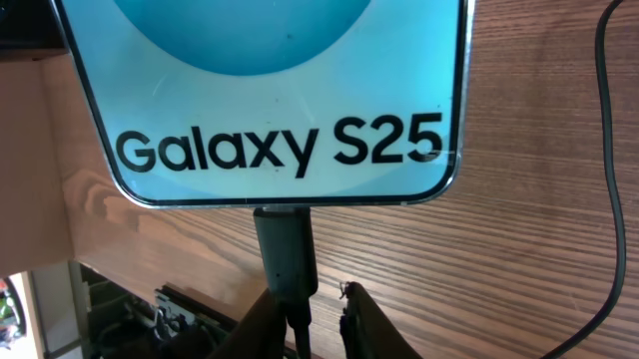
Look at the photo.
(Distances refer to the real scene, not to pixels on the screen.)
point x=115, y=197 to point x=405, y=272 straight line:
55.8 cm
viewer distance to point x=129, y=74:
6.0 cm
point x=445, y=279 camera range:
28.5 cm
estimated depth of point x=247, y=219:
41.4 cm
